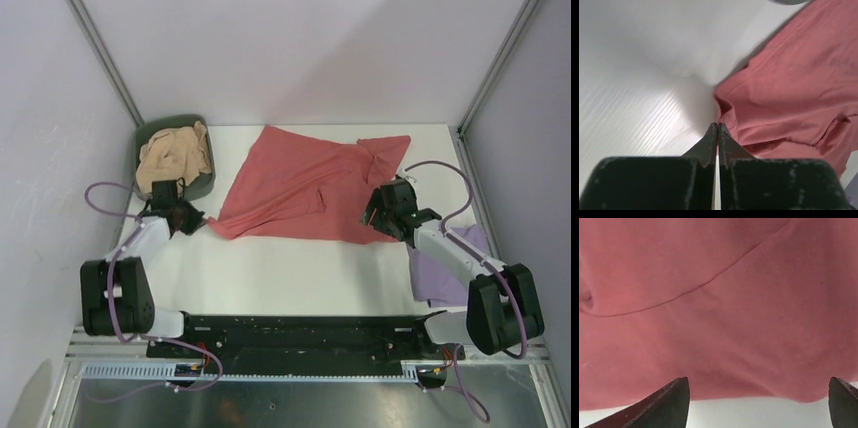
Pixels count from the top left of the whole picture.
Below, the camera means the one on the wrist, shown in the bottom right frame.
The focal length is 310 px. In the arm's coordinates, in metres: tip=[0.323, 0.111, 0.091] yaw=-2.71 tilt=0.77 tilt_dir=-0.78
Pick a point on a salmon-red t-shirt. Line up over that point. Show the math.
Salmon-red t-shirt: pixel (741, 276)
Going straight down, the gripper lands at: (790, 350)
Error right in the image: about -0.036 m
Error up in the image: about 0.052 m
Image right, in the arm's axes = (cos(yaw), sin(yaw)) = (cos(-2.71), sin(-2.71)) = (-0.908, -0.418)
Image up, in the arm's axes = (-sin(yaw), cos(yaw)) = (0.418, -0.908)
Move = error right * image right + error up * image up = -0.036 * (-0.908, -0.418) + 0.052 * (0.418, -0.908) = (0.054, -0.032) m
Target = tip + move = (0.323, 0.111) + (0.054, -0.032) = (0.377, 0.079) m
Distance to move = sqrt(0.054^2 + (-0.032)^2) = 0.063 m
Already lined up (within 0.02 m)? 0.063 >= 0.02, so no
